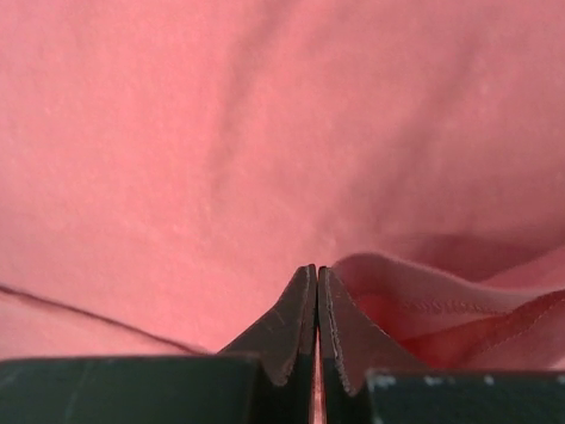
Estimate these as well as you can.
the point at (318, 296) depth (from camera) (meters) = 0.12
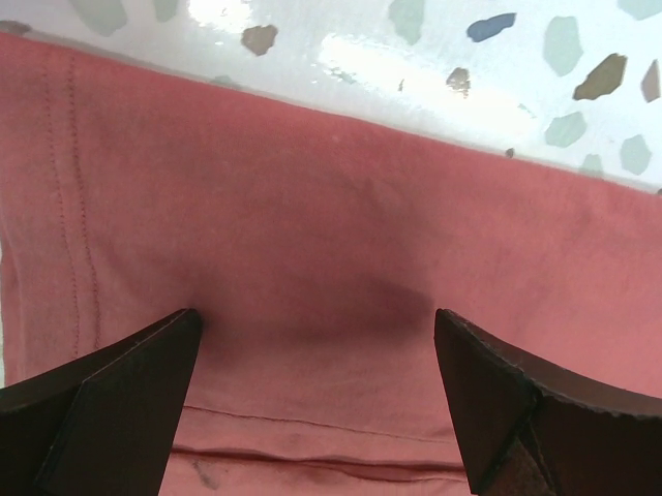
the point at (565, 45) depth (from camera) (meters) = 0.13
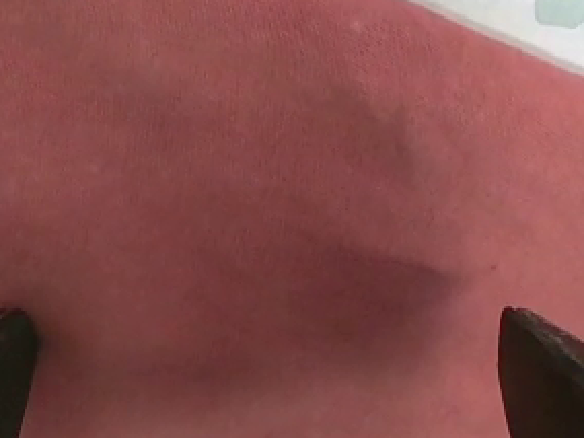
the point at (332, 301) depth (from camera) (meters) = 0.16
